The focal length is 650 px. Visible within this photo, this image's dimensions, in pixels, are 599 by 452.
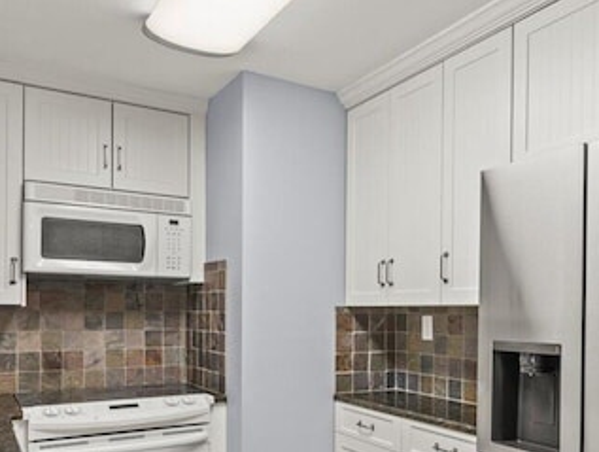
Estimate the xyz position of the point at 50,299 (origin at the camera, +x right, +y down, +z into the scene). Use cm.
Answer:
(-125, 38, 333)

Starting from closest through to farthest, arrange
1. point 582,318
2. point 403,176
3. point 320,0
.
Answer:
point 582,318, point 320,0, point 403,176

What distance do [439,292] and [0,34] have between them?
2011mm

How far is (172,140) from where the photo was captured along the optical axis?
3419mm

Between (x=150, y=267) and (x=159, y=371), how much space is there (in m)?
0.66

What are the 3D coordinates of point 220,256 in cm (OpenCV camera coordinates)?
(-38, 16, 317)

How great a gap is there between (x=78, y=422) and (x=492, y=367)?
172 cm

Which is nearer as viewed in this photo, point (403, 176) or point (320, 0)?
point (320, 0)

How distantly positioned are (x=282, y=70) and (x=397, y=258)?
38.9 inches

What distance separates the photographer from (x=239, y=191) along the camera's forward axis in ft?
9.85

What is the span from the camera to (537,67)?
217 cm

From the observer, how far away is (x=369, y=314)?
3.29 meters

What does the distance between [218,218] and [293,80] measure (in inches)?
29.4

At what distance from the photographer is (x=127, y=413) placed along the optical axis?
108 inches

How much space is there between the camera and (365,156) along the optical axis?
10.2 ft

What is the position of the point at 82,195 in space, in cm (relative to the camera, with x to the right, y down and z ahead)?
(-100, -13, 312)

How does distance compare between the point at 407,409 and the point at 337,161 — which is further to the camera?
the point at 337,161

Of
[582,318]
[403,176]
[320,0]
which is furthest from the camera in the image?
[403,176]

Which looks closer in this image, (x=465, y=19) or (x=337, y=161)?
(x=465, y=19)

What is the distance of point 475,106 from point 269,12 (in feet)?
2.69

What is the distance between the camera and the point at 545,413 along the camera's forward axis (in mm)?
1777

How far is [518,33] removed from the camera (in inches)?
89.5

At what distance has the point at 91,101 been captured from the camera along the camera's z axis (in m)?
3.26
